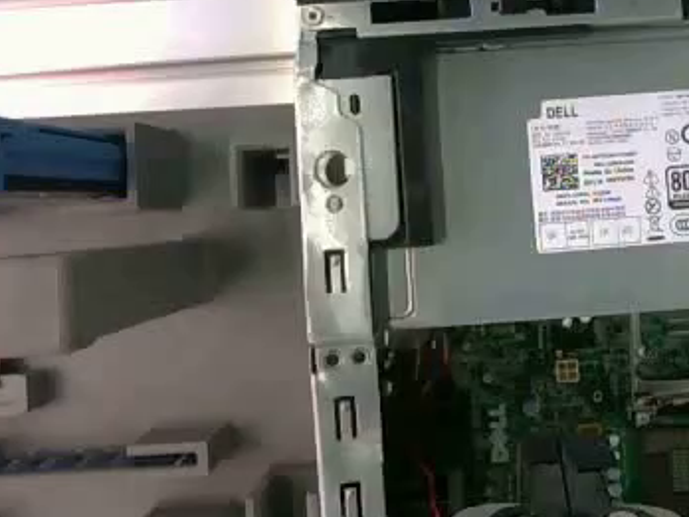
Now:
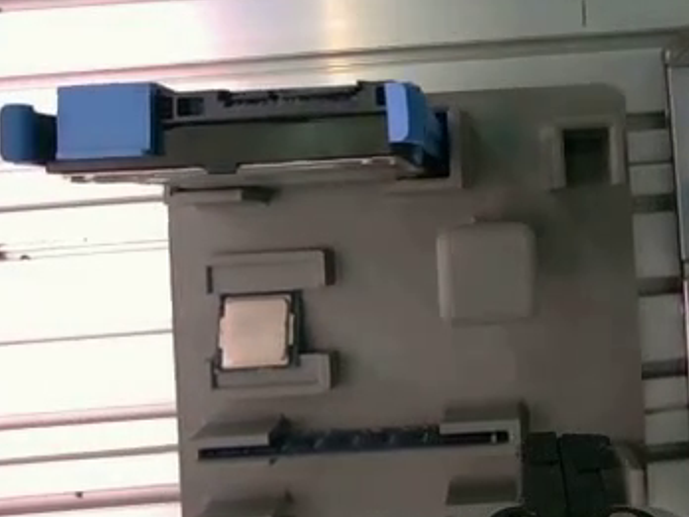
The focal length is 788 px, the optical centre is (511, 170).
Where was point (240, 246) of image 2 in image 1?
out of view
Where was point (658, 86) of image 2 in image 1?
hidden
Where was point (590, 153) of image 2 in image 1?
[287, 173]
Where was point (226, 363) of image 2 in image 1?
out of view
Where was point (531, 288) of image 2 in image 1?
[66, 320]
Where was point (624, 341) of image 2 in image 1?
hidden
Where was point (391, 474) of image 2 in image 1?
[95, 494]
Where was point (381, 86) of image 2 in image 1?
out of view
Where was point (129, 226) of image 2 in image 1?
out of view
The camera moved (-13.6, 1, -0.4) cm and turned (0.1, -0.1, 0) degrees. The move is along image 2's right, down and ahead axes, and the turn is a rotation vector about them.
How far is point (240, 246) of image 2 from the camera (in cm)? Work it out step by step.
In image 1: out of view, so can't triangulate
Depth ~ 36.5 cm
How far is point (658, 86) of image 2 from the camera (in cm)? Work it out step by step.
In image 1: hidden, so can't triangulate
Depth ~ 38.1 cm
